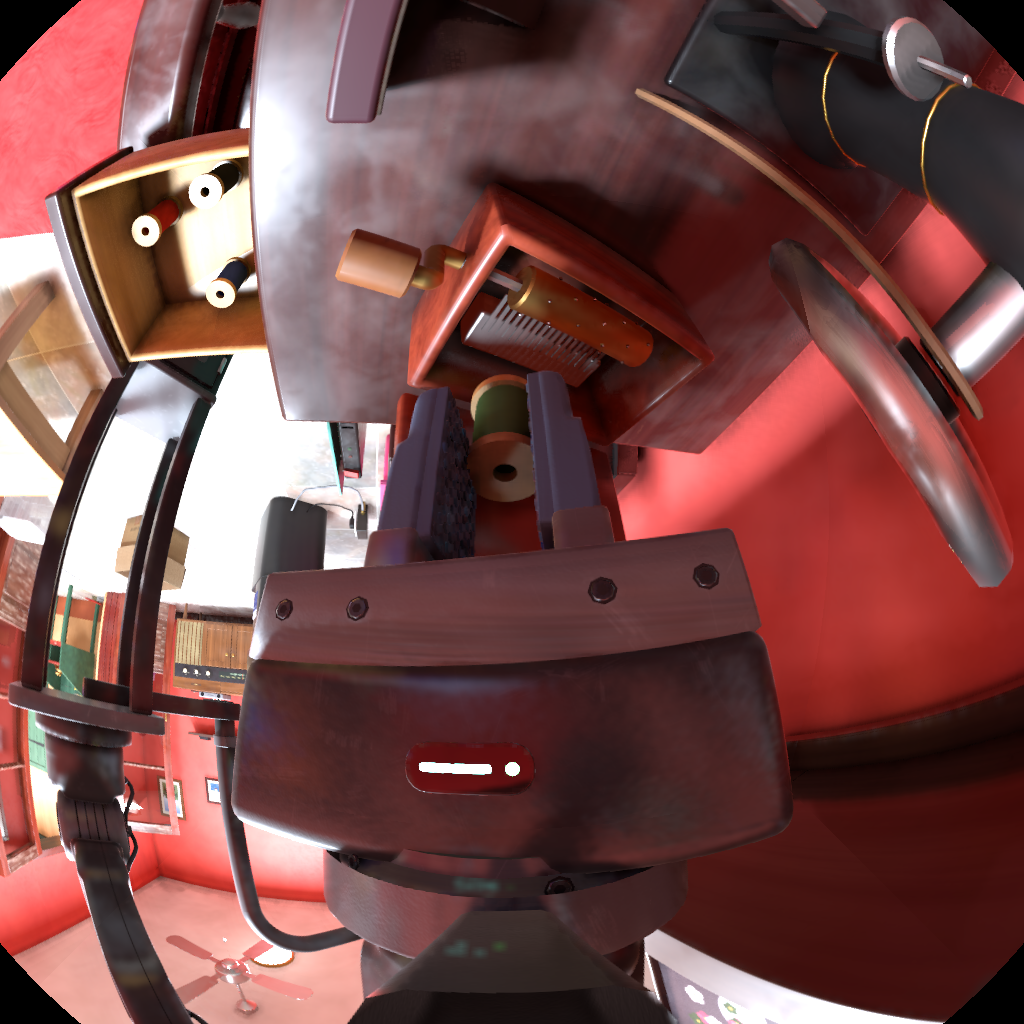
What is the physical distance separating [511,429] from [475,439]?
0.013 metres

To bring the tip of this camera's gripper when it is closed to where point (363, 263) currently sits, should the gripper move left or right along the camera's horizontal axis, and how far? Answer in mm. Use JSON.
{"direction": "left", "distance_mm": 42}

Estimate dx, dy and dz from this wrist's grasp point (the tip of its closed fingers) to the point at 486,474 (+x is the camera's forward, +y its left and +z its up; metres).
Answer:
(0.001, 0.004, -0.016)

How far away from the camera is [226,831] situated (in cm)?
33.6

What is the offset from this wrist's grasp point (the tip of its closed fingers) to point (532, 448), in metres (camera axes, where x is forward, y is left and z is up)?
(-0.031, -0.009, -0.013)

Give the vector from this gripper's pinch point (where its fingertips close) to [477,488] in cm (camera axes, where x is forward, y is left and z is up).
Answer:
(0.6, 0.7, -2.0)

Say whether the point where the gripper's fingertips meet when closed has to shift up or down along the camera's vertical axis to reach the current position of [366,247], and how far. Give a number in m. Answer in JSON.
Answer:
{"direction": "up", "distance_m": 0.054}

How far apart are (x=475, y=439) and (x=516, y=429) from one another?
0.047 ft

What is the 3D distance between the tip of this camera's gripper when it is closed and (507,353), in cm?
9.8

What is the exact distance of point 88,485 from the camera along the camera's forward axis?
1141mm

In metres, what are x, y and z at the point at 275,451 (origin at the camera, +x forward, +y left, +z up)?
(1.266, 0.848, 0.217)

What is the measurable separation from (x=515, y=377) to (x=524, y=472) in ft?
0.134

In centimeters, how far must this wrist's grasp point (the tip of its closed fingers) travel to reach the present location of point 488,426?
0.4

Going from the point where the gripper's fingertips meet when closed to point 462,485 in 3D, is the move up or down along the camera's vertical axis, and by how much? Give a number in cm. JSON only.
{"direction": "down", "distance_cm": 2.0}

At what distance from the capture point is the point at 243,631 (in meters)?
2.795

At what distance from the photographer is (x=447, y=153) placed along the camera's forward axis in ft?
0.410

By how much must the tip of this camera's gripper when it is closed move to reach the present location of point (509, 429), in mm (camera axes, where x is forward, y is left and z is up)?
(-3, -3, -2)

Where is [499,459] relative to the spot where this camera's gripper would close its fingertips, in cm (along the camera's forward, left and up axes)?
(-0.4, 0.0, -1.2)

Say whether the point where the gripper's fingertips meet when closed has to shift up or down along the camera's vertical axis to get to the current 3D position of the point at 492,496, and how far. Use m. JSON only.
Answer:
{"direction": "down", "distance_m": 0.023}

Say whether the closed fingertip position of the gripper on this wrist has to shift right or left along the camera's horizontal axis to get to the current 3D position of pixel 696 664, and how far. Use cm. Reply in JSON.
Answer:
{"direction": "right", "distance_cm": 3.1}
